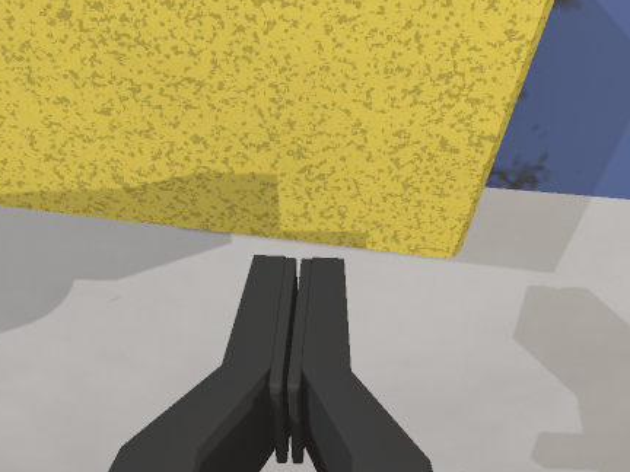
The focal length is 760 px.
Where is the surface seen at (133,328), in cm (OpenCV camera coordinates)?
(-5.6, 2.9, 23.9)

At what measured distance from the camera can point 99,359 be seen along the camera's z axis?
0.821ft

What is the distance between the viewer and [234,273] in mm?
219

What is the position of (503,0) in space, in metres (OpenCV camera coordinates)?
(0.031, -0.039, 0.127)

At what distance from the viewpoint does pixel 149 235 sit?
210 millimetres

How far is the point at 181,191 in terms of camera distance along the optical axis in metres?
0.159

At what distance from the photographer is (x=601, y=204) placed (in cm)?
19.6

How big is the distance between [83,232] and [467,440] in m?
0.157

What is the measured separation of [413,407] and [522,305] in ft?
0.204

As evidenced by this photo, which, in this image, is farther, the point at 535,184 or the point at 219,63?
the point at 535,184

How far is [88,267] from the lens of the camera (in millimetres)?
220

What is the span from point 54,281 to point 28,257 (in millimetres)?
11

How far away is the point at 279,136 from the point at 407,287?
0.088 m

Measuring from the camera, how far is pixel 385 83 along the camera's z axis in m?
0.139

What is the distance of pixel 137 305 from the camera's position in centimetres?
23.1
